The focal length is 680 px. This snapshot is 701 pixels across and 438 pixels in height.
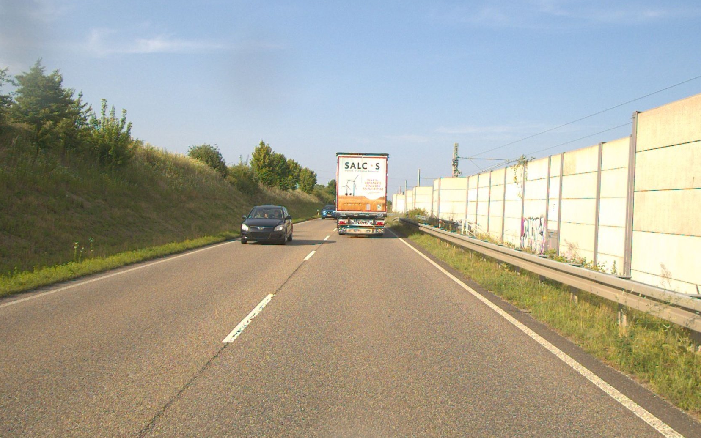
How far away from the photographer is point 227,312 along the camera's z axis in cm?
964

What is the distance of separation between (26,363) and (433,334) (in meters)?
4.38

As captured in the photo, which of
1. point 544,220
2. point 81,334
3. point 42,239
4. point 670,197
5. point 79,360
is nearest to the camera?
point 79,360

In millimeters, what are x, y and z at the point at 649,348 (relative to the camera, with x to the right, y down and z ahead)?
(3135, 1297, 7093)

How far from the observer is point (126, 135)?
34.9m

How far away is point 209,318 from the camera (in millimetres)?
9100

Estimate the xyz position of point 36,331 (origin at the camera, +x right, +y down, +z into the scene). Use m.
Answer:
(-3.63, 1.24, 8.02)

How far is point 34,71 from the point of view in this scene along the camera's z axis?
27984mm

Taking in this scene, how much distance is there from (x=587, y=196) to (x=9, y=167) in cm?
2149

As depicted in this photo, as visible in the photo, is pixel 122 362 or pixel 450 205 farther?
pixel 450 205

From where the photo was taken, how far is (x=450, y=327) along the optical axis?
8.66m

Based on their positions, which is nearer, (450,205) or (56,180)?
(56,180)

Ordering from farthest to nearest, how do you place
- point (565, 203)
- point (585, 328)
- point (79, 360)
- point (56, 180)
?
point (565, 203) > point (56, 180) > point (585, 328) > point (79, 360)

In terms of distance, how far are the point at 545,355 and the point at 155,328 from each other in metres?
4.58

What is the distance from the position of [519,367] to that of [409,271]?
9.76 metres

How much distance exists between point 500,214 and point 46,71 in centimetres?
2797

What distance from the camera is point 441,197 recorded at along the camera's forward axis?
206 ft

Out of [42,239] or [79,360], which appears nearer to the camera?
[79,360]

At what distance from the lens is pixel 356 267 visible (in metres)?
17.1

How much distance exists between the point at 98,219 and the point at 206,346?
19.3 metres

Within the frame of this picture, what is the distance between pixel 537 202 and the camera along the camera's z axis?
3505 centimetres

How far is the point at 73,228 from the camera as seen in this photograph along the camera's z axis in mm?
21846

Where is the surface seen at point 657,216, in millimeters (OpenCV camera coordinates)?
(7662, -68, 16840)
